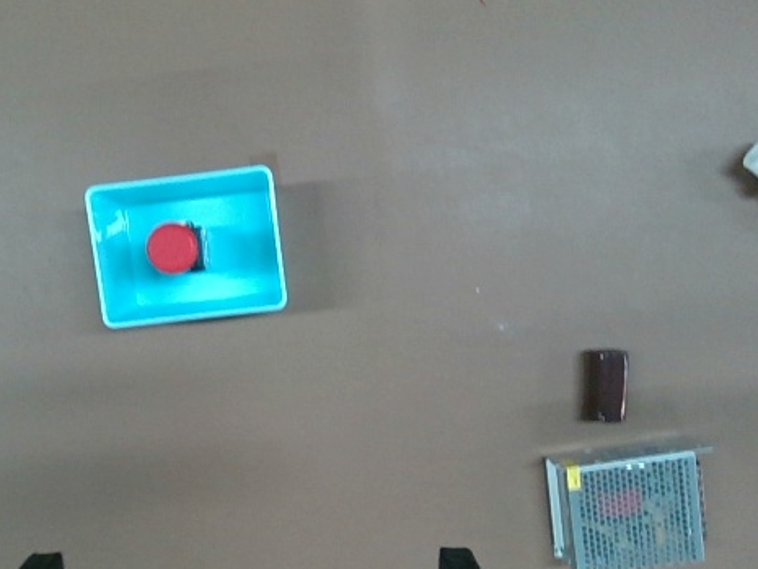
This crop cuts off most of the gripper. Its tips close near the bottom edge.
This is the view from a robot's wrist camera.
Question: how far is the red button off the gripper centerline, left or right? Give it in inches. Reply in plain English.
Answer: For the red button: 3.3 inches left.

Question: Is the gripper going to be short of the red button even after moving 20 inches in the direction it points? Return a boolean.
Answer: False

